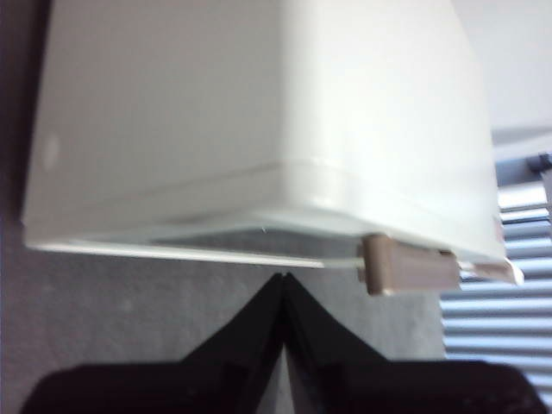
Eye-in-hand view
Quick one: the spot at pixel (397,65) or the spot at pixel (9,145), which is farther out from the camera? -> That would be the spot at pixel (9,145).
Quick one: the spot at pixel (227,278) or the spot at pixel (493,389), which is farther out from the camera? -> That would be the spot at pixel (227,278).
Quick one: the spot at pixel (421,227) or the spot at pixel (244,229), which is farther out from the camera? -> That would be the spot at pixel (421,227).
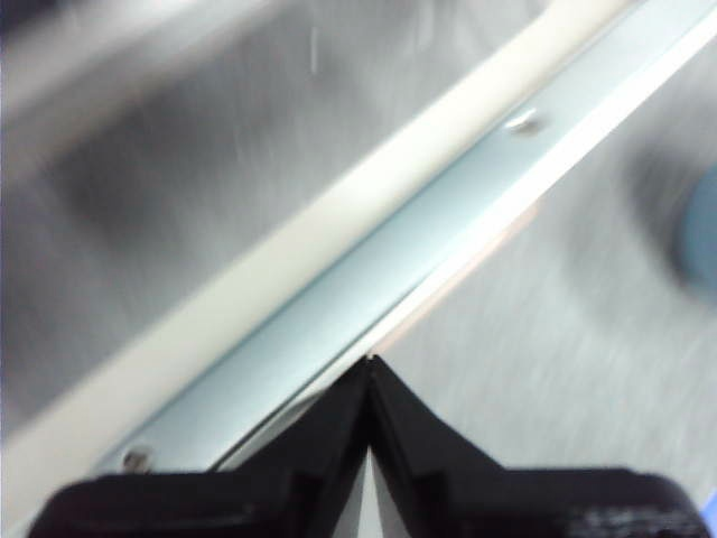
Quick one: the spot at pixel (545,58) or the spot at pixel (171,79), which is farther out from the camera? -> That would be the spot at pixel (171,79).
Quick one: the spot at pixel (585,414) or the spot at pixel (52,418), which is farther out from the camera? -> That would be the spot at pixel (585,414).
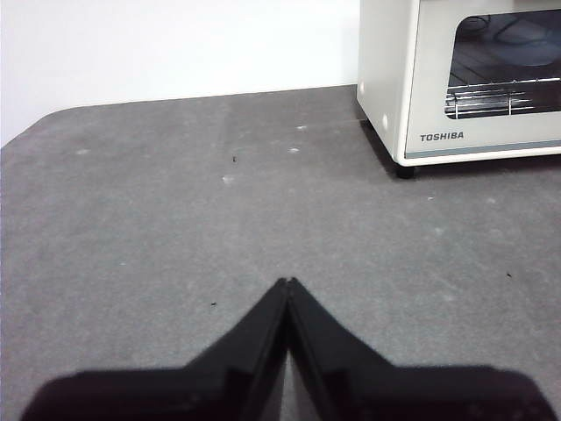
Quick one: the spot at pixel (17,42) or the spot at pixel (181,231), which is farther out from the camera? -> That would be the spot at pixel (17,42).
Quick one: the spot at pixel (412,217) or the spot at pixel (173,28), which is farther out from the camera? -> That would be the spot at pixel (173,28).
